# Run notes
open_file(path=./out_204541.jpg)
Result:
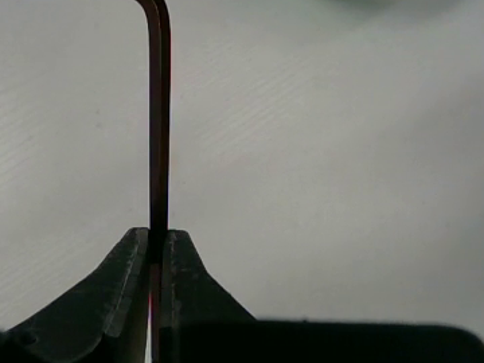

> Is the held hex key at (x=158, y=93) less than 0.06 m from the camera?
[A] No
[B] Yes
A
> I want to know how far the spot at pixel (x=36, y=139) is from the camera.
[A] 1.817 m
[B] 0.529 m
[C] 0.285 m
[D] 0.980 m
C
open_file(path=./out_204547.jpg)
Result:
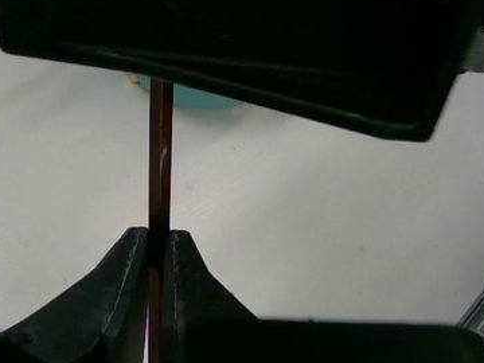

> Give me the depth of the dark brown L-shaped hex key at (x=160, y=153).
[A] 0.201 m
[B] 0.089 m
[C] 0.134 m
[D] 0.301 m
C
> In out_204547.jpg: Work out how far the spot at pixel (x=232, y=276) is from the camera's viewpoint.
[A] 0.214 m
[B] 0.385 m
B
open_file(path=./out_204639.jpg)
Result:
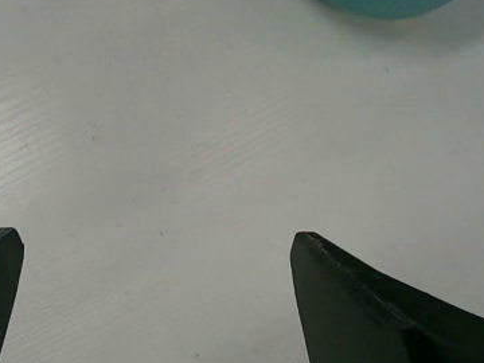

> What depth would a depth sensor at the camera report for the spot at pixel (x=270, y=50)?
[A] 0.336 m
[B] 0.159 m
A
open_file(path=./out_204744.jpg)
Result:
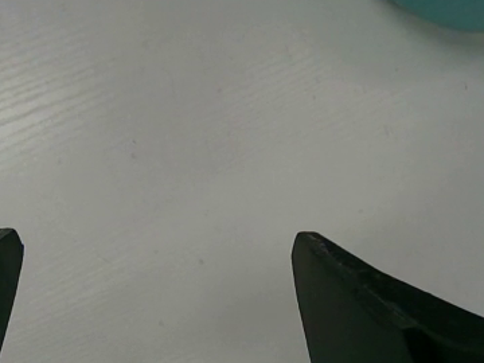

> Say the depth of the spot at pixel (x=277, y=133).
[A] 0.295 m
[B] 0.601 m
A
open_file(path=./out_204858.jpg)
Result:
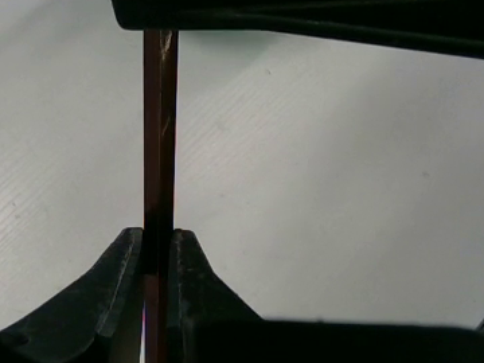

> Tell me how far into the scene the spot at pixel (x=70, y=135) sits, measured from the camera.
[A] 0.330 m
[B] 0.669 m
A
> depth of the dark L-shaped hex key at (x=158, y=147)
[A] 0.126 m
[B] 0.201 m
A
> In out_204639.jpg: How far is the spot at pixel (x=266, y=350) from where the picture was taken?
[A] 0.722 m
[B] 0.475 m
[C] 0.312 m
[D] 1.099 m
C
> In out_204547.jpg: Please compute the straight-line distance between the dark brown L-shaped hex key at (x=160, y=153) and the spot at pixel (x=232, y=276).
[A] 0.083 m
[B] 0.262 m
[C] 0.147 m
B
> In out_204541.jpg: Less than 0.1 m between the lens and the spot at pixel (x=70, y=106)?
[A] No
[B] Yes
A
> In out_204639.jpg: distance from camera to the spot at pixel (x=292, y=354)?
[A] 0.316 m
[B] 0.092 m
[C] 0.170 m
A
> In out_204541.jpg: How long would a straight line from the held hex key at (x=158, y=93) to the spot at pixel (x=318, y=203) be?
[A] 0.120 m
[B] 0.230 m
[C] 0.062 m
B
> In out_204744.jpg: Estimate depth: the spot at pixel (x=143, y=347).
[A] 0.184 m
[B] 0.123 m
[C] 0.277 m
C
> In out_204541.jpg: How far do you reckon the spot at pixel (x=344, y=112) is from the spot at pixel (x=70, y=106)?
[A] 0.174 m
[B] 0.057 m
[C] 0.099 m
A
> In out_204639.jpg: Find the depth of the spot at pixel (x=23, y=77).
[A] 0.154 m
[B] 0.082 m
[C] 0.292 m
C
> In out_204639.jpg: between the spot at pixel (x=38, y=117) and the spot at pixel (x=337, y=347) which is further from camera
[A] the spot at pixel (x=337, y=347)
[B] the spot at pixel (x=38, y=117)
B
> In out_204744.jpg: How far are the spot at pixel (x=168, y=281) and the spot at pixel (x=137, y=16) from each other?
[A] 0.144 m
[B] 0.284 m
A
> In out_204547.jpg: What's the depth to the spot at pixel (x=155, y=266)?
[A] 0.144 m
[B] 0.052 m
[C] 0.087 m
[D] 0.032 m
A
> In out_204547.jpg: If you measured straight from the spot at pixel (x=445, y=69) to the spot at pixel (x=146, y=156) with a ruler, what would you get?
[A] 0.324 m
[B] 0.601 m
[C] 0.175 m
A
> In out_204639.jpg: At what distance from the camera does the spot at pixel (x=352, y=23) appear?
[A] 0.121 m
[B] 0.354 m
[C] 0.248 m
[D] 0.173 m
B
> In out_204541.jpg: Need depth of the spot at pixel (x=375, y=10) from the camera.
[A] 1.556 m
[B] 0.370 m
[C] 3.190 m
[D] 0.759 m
B
